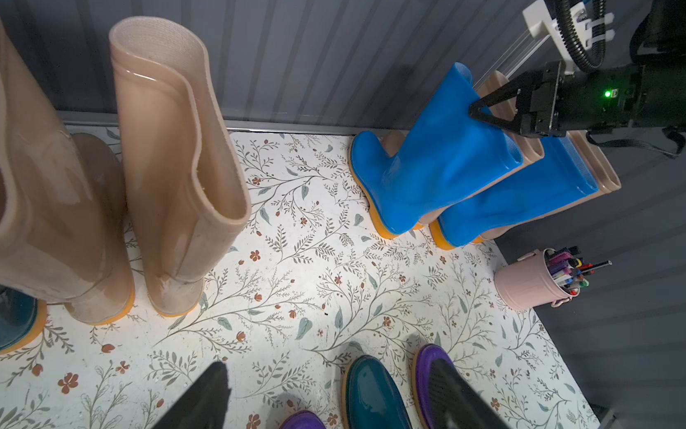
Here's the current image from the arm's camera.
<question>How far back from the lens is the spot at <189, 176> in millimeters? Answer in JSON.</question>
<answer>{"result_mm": 146}</answer>
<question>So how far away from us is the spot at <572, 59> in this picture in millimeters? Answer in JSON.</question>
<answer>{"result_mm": 292}</answer>
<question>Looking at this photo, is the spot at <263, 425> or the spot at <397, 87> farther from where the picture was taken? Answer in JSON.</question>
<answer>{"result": "spot at <397, 87>"}</answer>
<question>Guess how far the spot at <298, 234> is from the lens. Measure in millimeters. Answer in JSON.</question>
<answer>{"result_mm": 472}</answer>
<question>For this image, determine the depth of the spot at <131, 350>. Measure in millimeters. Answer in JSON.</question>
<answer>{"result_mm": 299}</answer>
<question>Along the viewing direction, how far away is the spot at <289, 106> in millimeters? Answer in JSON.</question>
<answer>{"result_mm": 576}</answer>
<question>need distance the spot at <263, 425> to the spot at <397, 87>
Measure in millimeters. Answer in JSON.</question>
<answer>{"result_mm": 650}</answer>
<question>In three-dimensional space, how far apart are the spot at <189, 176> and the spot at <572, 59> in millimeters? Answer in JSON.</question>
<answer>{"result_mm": 367}</answer>
